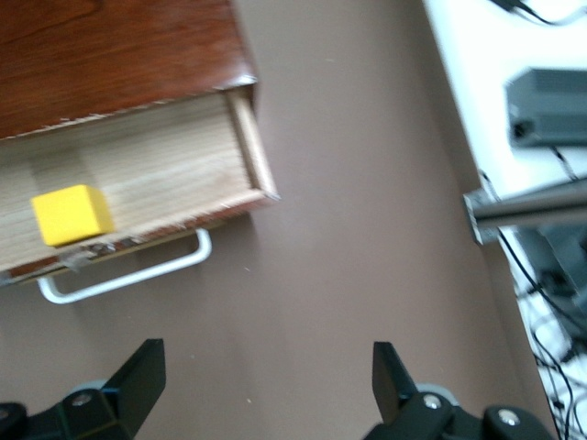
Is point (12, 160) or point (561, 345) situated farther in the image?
point (561, 345)

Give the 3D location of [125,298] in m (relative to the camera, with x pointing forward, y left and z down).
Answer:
(0.494, 0.239, 0.108)

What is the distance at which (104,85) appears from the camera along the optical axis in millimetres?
310

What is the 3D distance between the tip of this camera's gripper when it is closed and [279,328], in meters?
0.373

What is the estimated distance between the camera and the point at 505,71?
57.8 cm

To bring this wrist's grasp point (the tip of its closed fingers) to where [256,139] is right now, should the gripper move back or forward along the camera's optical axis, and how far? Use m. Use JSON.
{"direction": "forward", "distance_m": 0.202}

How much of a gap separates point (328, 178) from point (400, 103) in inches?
7.00

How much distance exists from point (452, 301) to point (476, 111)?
307mm

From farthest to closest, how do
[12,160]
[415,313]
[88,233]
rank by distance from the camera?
[415,313] > [12,160] > [88,233]

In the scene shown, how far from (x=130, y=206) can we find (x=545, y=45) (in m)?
0.699

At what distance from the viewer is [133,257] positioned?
499mm

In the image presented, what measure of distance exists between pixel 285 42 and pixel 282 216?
0.277m

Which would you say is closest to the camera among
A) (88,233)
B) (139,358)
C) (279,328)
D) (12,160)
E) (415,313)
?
(139,358)

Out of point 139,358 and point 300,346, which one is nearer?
point 139,358

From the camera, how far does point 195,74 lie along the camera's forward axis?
32.2 cm

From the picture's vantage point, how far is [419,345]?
553 millimetres

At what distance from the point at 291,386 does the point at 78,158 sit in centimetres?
41.1

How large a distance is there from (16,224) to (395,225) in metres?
0.493

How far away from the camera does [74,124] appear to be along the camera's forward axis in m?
0.306

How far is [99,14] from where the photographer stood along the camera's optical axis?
1.034 feet

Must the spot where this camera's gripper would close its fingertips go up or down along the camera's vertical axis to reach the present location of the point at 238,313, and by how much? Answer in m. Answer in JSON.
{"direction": "down", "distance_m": 0.074}

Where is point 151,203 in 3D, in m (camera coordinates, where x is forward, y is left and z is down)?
(0.397, 0.162, -0.021)

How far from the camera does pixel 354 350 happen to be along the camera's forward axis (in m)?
0.537

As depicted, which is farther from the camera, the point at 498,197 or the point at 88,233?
the point at 498,197

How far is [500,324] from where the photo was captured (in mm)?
578

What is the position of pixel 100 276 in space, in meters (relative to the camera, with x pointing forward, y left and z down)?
(0.492, 0.272, 0.077)

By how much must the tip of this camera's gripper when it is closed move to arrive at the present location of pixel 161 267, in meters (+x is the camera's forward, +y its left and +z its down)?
(0.204, 0.128, -0.012)
